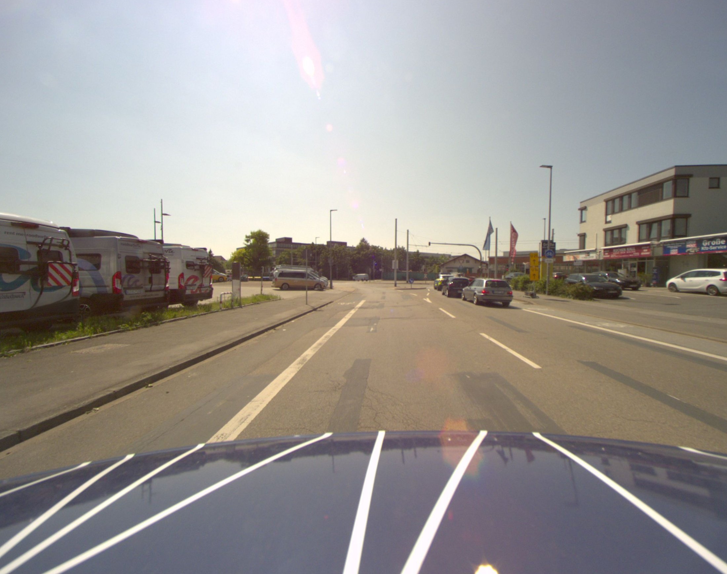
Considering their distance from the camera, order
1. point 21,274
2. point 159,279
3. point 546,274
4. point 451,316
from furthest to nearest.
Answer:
point 546,274, point 451,316, point 159,279, point 21,274

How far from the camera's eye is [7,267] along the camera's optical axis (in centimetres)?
771

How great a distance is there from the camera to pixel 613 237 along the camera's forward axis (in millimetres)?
32326

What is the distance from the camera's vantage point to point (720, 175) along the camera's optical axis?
2409 centimetres

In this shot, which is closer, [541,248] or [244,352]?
[244,352]

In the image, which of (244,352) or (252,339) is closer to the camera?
(244,352)

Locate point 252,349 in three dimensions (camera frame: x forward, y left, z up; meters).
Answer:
(7.59, 2.67, -1.51)

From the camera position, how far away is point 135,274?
9.35 metres

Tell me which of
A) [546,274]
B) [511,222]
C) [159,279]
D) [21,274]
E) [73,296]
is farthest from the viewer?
[511,222]

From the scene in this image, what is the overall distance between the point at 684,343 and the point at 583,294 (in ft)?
35.6

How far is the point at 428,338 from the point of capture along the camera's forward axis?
7.78m

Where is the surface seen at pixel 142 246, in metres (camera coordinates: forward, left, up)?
(9.64, 6.70, 1.24)

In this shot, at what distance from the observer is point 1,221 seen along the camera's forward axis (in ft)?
21.5

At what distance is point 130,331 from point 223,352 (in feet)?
10.9

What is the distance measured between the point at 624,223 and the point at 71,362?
139ft

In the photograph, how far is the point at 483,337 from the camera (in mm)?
7790

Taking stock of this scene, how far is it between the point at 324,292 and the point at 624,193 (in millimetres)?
33773

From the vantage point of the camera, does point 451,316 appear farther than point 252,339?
Yes

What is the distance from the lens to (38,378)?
16.7 feet

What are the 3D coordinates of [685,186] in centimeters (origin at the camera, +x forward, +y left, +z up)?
(2638, -3065, 950)

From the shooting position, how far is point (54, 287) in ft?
23.7

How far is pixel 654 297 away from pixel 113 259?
2655cm

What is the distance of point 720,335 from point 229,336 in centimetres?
1375
